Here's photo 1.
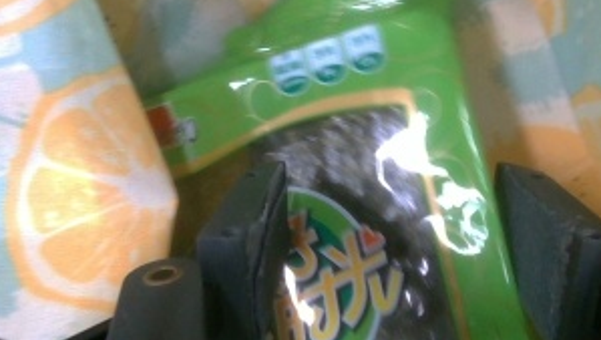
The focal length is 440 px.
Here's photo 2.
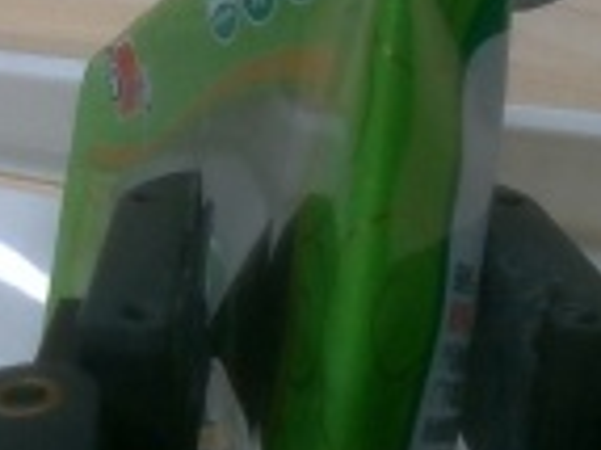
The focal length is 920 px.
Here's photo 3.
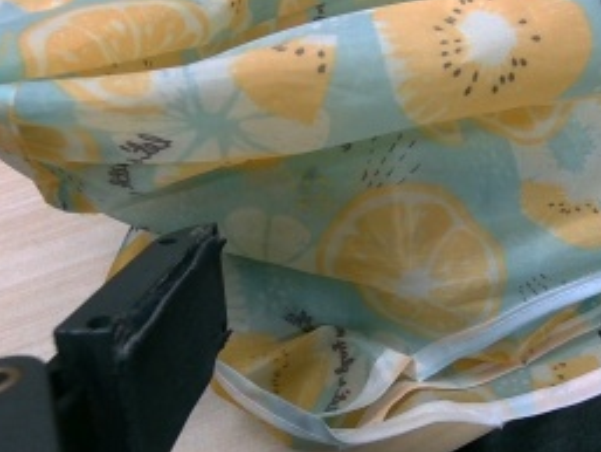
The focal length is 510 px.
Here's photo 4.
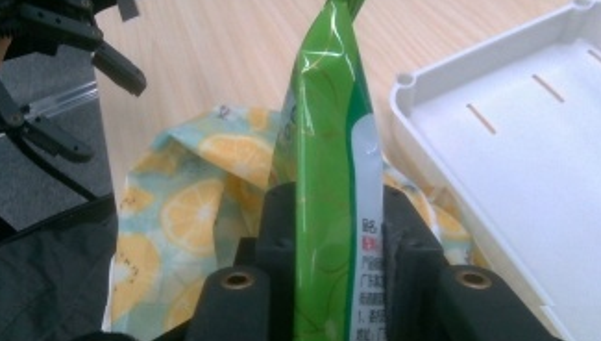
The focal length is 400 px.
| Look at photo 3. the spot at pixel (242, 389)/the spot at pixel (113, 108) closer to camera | spot at pixel (113, 108) |
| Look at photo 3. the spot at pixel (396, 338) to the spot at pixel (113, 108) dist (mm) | 101 |
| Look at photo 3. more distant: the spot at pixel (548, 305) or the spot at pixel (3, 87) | spot at pixel (548, 305) |
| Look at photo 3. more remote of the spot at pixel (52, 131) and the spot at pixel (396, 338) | spot at pixel (396, 338) |
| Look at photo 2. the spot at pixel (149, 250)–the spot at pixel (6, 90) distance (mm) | 130 |
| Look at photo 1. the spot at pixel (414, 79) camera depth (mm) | 87 |
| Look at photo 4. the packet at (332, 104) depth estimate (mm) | 82 |
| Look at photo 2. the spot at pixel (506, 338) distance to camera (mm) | 81 |
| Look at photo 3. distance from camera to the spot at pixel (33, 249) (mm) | 195 |
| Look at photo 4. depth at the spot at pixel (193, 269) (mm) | 221 |
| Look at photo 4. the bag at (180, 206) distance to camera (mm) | 235 |
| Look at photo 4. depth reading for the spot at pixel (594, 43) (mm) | 349 |
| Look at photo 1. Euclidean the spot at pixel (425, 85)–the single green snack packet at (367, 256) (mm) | 43 |
